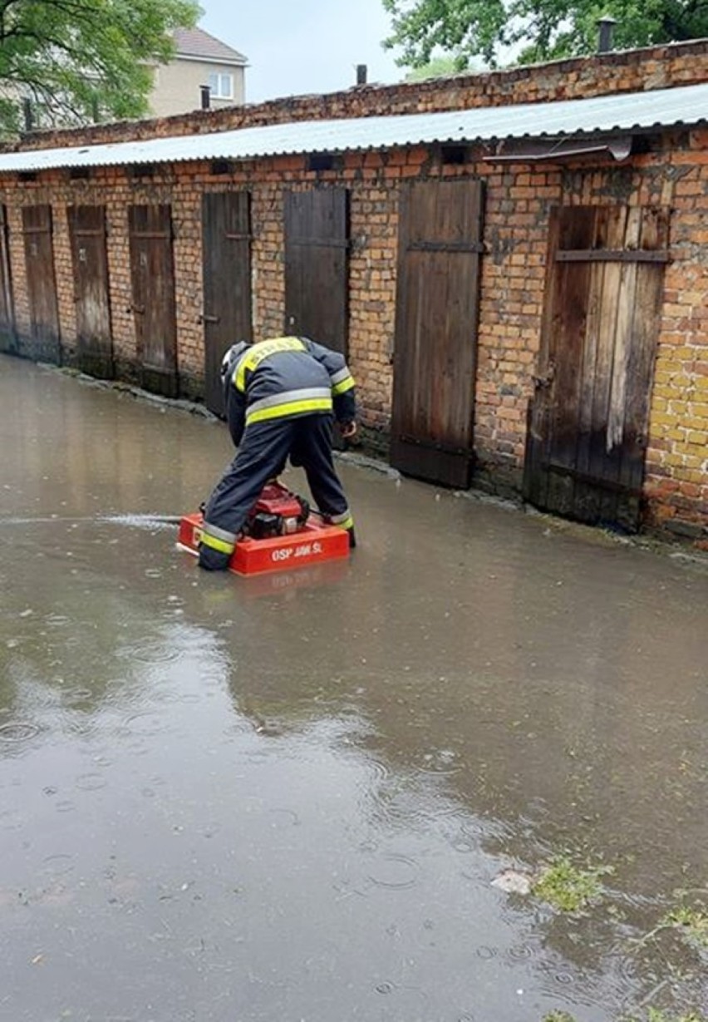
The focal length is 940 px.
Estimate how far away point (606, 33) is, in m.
7.938
